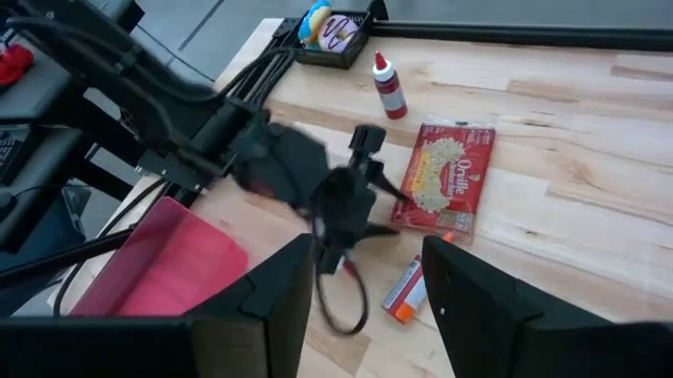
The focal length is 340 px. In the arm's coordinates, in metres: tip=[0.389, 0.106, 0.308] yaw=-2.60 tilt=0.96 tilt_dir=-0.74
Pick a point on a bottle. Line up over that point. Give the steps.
Bottle: pixel (386, 80)
Where the gripper would land: (462, 352)
Error right in the image ≈ -0.034 m
Error up in the image ≈ 0.345 m
Image right, in the arm's axes = (cos(yaw), sin(yaw)) = (cos(-2.60), sin(-2.60)) = (-0.857, -0.516)
Image up, in the arm's axes = (-sin(yaw), cos(yaw)) = (0.516, -0.857)
Move = error right × image right + error up × image up = -0.034 × (-0.857, -0.516) + 0.345 × (0.516, -0.857) = (0.207, -0.278) m
Goal = tip + move = (0.389, 0.106) + (0.207, -0.278) = (0.596, -0.172) m
Length of the move = √(0.207² + (-0.278)²) = 0.347 m
Lined up before the move (within 0.02 m)? 0.347 ≥ 0.02, so no
